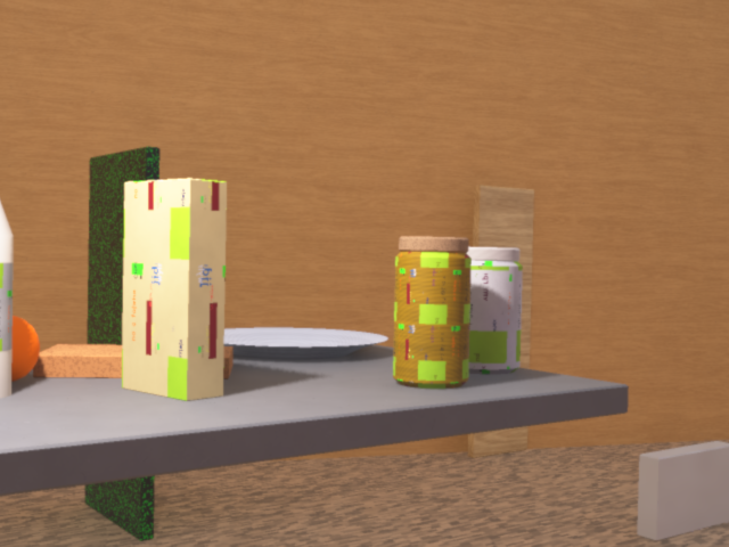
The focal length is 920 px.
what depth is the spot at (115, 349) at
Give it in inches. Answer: 38.3
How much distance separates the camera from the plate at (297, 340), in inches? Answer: 49.8
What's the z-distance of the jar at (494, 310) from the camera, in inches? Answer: 39.5
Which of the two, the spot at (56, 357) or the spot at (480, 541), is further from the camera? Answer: spot at (480, 541)
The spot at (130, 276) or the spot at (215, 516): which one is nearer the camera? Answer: spot at (130, 276)
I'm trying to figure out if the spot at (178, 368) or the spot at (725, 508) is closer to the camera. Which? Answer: spot at (178, 368)
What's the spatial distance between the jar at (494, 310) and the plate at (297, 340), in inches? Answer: 13.9
